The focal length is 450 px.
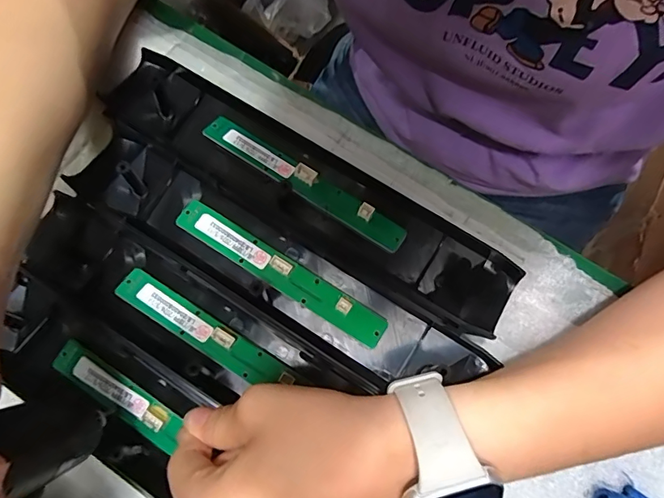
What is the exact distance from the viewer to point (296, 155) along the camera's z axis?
280mm

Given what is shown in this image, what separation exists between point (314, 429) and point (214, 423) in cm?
6.3

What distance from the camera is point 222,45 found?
0.313 m

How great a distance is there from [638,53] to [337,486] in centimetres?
23.6

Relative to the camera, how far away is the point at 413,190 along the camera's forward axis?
0.930 feet

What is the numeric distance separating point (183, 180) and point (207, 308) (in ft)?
0.268

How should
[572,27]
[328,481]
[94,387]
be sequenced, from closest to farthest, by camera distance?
[328,481]
[572,27]
[94,387]

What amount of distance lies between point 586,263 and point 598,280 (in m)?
0.012

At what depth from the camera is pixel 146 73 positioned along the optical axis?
0.991 feet

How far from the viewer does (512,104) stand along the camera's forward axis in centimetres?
30.7

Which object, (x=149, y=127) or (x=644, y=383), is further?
(x=149, y=127)

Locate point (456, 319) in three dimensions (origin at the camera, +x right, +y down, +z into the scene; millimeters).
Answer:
(71, 39, 257)

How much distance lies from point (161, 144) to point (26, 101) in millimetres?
90

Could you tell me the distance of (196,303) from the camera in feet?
0.897

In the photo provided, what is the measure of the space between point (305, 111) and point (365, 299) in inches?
5.08

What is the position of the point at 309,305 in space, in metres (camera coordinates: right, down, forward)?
(-0.013, 0.032, 0.262)

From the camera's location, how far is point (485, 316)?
0.256 metres

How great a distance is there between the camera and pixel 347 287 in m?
0.268

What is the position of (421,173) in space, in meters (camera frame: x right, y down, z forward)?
(0.057, -0.048, 0.287)

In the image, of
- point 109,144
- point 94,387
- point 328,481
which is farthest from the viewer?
point 109,144

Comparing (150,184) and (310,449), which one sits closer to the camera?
(310,449)

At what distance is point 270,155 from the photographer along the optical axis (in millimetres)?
279
